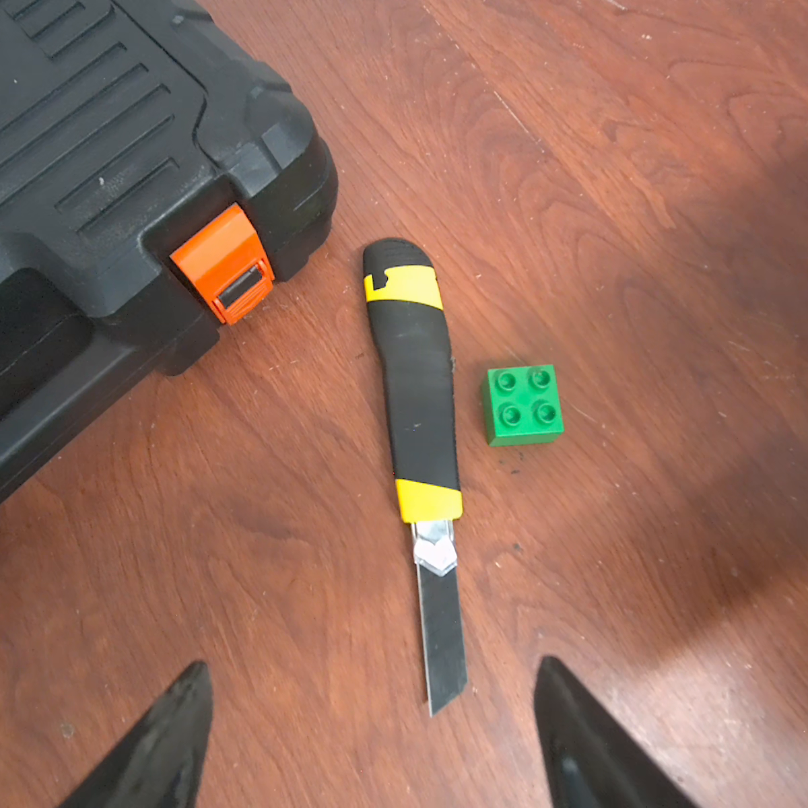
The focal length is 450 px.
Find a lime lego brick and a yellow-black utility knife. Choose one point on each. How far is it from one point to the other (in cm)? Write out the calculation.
Lime lego brick: at (524, 411), depth: about 21.4 cm
Yellow-black utility knife: at (402, 293), depth: about 23.5 cm
Offset in the image plane: about 8.0 cm
Depth offset = 23.5 - 21.4 = 2.1 cm
Total distance = sqrt(offset in the image plane^2 + depth offset^2) = sqrt(8.0^2 + 2.1^2) = 8.3 cm
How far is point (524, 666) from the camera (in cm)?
20.4
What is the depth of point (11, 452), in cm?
19.0
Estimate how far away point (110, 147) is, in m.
0.192
